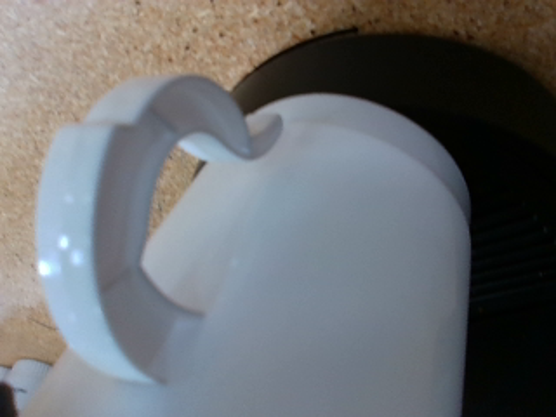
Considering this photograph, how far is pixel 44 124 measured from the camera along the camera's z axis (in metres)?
0.188

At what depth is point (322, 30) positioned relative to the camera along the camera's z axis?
14.0 centimetres

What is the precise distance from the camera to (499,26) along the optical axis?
131 mm

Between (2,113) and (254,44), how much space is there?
0.327ft

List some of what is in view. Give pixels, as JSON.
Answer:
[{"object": "cup", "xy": [329, 261]}]

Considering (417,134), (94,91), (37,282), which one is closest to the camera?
(417,134)

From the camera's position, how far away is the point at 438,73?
0.410 feet

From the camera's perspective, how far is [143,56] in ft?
0.513

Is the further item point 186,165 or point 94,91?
point 186,165

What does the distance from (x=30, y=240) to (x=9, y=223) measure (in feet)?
0.046

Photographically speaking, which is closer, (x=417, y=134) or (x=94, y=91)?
(x=417, y=134)

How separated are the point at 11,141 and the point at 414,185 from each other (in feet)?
0.515

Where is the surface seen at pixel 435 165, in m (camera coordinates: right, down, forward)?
(0.032, -0.009, 0.117)

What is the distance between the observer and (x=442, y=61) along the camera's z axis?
0.128m

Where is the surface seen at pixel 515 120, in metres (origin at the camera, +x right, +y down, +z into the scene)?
(0.052, -0.020, 0.122)

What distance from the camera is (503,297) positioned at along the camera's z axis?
0.568 ft

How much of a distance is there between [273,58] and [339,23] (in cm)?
2.1

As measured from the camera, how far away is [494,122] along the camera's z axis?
0.390 ft
